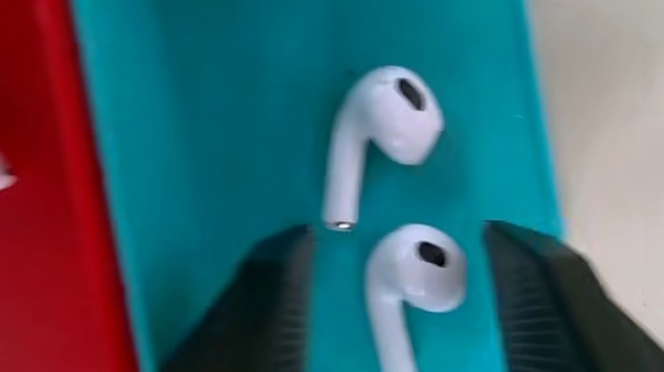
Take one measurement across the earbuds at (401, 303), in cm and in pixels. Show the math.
Real size ≈ 2.8 cm
Opposite edges: (376, 348), (443, 232)
Apparent size = sqrt((443 - 376)^2 + (348 - 232)^2) = 134 px
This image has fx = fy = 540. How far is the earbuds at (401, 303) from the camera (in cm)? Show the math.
Distance = focal length * real size / apparent size = 540 * 2.8 / 134 = 11.3 cm
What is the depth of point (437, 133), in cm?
11.5
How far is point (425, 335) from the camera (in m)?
0.115
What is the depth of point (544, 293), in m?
0.073
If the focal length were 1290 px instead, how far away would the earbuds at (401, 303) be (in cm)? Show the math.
Distance = focal length * real size / apparent size = 1290 * 2.8 / 134 = 27.0 cm
